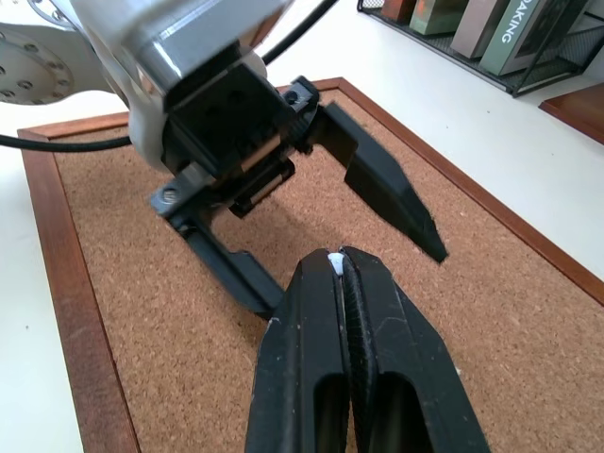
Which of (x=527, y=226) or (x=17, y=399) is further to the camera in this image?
(x=527, y=226)

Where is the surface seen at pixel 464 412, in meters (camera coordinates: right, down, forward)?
(0.025, 0.028, 0.056)

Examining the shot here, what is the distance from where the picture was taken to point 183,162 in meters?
0.15

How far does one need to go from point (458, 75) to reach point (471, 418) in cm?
50.4

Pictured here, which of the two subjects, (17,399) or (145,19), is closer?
(145,19)

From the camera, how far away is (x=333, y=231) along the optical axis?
239 mm

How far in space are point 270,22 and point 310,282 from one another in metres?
0.07

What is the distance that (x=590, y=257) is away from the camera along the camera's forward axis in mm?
269

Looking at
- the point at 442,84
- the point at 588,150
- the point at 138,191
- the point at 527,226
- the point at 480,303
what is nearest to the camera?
the point at 480,303

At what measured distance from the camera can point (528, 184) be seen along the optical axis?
324mm

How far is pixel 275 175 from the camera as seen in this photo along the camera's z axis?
0.18 metres

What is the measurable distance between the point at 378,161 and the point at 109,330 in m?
0.15

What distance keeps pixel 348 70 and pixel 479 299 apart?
0.32 m

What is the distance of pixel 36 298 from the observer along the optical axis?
0.19 m

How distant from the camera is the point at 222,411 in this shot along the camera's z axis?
0.519 ft

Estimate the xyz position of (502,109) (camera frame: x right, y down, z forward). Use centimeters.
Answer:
(23.5, -13.5, 42.1)

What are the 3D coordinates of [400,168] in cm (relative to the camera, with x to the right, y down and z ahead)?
(4.1, -2.3, 14.5)

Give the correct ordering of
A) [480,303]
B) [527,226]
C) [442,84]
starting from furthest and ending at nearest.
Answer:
[442,84] > [527,226] > [480,303]

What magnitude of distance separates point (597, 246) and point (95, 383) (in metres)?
0.34

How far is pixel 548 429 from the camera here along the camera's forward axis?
0.566 ft

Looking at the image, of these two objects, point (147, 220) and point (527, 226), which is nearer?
point (147, 220)

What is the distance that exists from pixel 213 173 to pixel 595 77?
643mm

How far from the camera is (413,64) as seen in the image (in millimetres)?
473
